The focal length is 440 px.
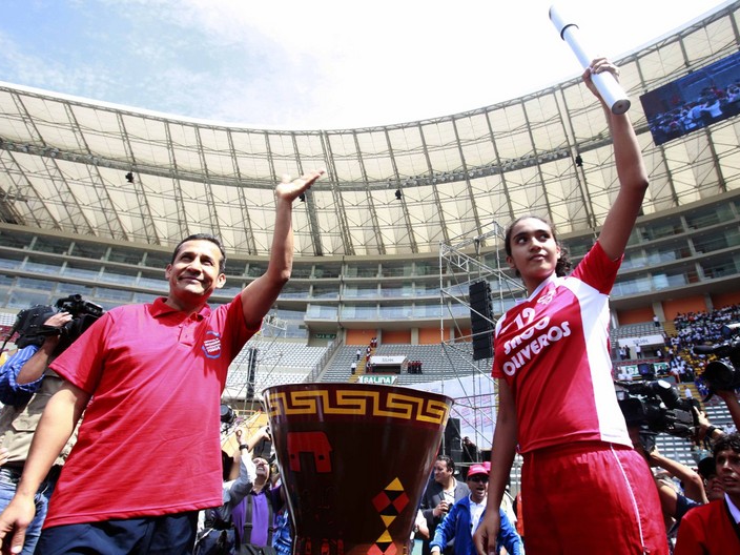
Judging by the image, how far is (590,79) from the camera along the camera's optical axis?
1.27m

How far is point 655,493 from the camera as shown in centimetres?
119

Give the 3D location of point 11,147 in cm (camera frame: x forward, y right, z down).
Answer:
(2355, -1932, -699)

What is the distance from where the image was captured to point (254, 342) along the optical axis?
79.2 ft

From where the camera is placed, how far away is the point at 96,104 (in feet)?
72.4

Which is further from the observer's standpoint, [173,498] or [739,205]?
[739,205]

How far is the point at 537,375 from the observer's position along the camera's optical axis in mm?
1346

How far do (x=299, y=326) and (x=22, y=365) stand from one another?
2873cm

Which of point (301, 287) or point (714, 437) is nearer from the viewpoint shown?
point (714, 437)

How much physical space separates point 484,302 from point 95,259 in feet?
99.6

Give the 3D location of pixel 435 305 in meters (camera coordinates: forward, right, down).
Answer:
(28.93, 4.25, 1.80)

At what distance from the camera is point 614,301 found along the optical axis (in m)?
24.1

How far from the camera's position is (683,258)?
938 inches

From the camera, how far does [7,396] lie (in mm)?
2048

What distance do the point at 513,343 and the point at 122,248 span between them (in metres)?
35.2

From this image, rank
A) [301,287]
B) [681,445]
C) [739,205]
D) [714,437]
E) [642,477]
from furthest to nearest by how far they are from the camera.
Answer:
[301,287]
[739,205]
[681,445]
[714,437]
[642,477]

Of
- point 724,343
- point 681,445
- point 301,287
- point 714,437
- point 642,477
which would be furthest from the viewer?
point 301,287

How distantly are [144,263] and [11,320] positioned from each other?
834 centimetres

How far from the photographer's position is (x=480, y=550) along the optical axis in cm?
131

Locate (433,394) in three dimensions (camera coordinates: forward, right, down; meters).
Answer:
(1.08, 0.15, 0.28)

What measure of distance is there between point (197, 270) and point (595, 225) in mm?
26636

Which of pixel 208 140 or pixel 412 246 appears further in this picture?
pixel 412 246

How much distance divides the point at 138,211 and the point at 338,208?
1359cm
